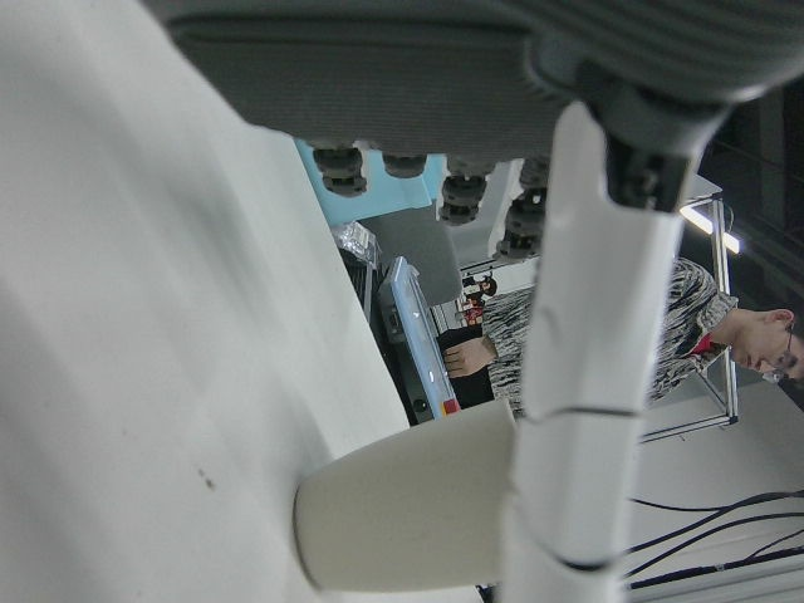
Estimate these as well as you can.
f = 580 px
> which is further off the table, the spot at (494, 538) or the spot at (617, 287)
spot at (617, 287)
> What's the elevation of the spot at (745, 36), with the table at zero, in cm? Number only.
15.3
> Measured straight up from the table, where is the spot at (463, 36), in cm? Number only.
11.9
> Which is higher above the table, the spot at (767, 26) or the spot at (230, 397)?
spot at (767, 26)
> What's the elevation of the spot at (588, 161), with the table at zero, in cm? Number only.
13.3
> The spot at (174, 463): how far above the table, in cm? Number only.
0.0
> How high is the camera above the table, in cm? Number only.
11.2
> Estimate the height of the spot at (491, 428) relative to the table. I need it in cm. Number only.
9.7
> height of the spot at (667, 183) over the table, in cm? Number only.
14.3
